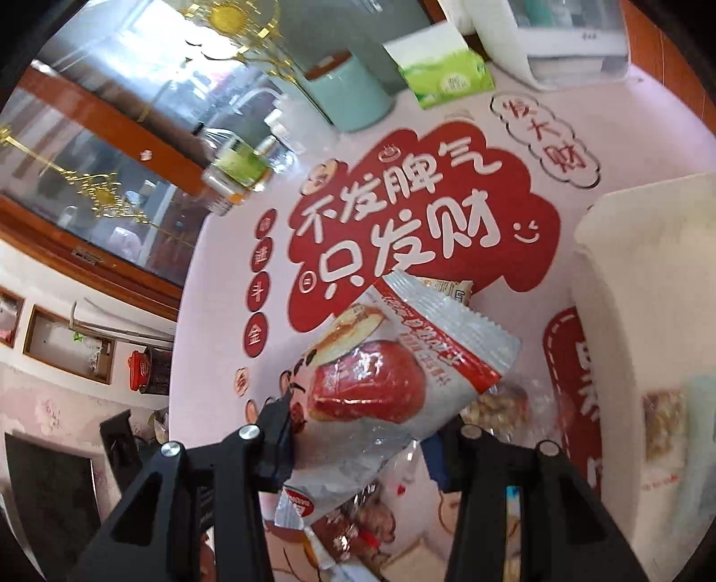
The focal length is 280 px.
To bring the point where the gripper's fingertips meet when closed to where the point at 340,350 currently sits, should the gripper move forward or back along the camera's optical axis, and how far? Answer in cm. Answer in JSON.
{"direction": "back", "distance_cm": 3.6}

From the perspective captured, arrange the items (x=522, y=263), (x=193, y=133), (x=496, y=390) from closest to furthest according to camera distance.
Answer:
(x=496, y=390), (x=522, y=263), (x=193, y=133)

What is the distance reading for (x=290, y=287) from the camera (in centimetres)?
34.6

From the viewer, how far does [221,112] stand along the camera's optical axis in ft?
1.329

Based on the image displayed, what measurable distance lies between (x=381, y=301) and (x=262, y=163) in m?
0.508

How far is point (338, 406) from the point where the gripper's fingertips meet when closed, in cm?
5.2

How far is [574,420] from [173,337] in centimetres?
172.7

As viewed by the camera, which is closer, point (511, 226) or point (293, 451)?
point (293, 451)

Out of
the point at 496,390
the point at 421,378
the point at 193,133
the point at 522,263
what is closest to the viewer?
the point at 421,378

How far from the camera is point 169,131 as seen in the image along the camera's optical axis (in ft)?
1.335

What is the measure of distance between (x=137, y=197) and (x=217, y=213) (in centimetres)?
118.0

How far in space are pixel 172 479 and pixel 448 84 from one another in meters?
0.480

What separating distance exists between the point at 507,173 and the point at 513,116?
12.1 cm

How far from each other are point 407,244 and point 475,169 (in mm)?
123

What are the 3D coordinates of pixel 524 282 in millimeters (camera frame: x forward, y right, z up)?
(201, 140, 21)

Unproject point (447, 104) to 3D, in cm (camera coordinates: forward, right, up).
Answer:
(31.9, 13.6, 31.2)

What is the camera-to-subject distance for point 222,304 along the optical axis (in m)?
0.431

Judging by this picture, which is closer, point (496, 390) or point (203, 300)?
point (496, 390)

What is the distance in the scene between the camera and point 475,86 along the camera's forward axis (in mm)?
283

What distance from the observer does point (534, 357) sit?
0.590 feet

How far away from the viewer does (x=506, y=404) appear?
15.9 cm

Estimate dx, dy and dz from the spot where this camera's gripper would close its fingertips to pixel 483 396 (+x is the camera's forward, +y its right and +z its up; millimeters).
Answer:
(42, 87, -26)

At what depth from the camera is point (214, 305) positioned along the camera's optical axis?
446 mm

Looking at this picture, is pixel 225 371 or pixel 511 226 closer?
pixel 511 226

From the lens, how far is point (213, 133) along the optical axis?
15.23 inches

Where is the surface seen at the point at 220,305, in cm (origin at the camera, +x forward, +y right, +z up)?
(43.2, -24.0, 0.3)

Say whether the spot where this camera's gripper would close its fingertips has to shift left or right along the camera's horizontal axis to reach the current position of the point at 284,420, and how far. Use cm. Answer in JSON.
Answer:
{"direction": "left", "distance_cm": 2.7}
